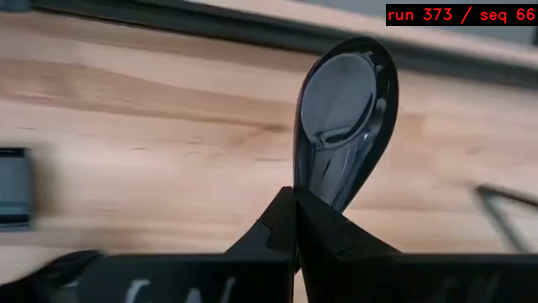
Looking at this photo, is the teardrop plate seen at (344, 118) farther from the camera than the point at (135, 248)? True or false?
false
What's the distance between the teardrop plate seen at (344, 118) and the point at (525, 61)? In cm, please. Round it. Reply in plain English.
About 27 cm.
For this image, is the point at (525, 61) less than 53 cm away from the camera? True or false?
true
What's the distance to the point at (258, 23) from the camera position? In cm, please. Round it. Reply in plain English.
The camera is 20 cm from the point at (258, 23).
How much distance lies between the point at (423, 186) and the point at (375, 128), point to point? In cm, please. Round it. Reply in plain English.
The distance is about 19 cm.
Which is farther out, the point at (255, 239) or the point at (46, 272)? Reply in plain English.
I'd go with the point at (46, 272).
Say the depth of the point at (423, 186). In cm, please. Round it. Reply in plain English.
The point at (423, 186) sits about 27 cm away.
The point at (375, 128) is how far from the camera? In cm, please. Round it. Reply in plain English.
11 cm.
